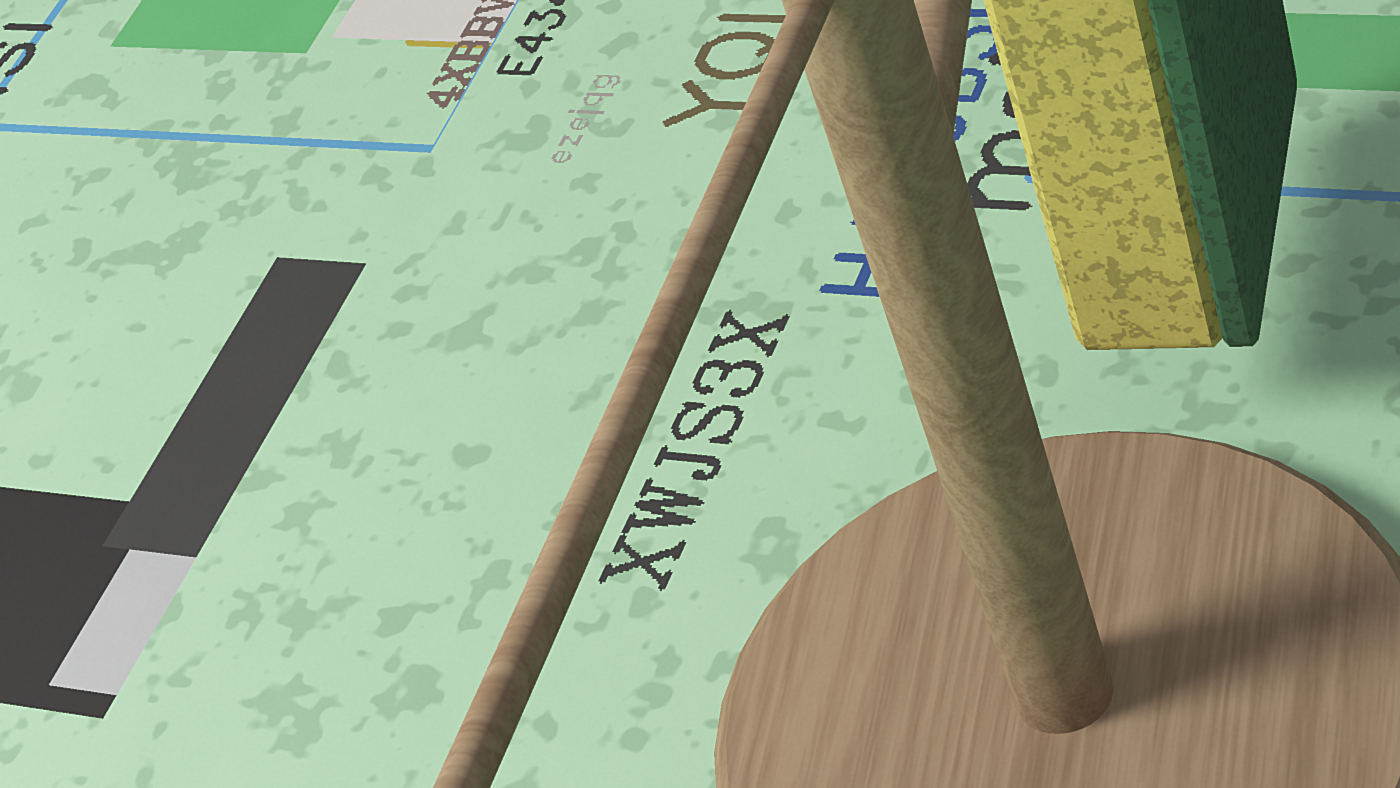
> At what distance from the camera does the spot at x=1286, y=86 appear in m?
0.582 metres
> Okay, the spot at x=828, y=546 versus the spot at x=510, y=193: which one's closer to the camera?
the spot at x=828, y=546
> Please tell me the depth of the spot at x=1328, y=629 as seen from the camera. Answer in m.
0.522 metres
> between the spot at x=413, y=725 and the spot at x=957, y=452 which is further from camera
the spot at x=413, y=725
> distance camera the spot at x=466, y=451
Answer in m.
0.632 metres
